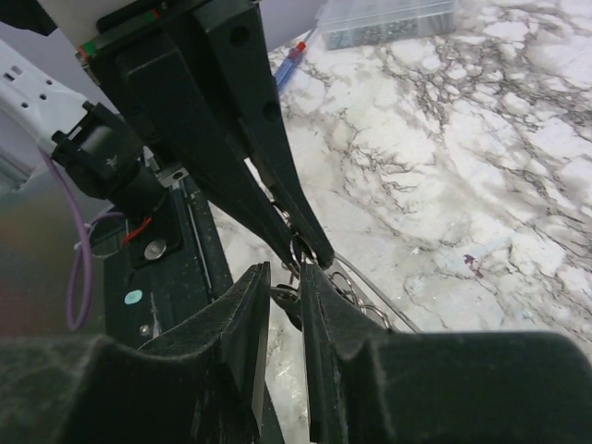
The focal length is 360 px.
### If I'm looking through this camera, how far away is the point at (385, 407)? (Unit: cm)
3.3 cm, roughly.

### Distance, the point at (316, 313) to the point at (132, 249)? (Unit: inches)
They're about 16.8 in apart.

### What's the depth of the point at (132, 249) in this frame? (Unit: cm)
Approximately 46.1 cm.

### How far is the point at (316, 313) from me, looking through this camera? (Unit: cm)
9.4 cm from the camera.

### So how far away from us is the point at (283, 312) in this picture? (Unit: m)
About 0.349 m from the camera.

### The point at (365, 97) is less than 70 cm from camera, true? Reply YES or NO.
YES

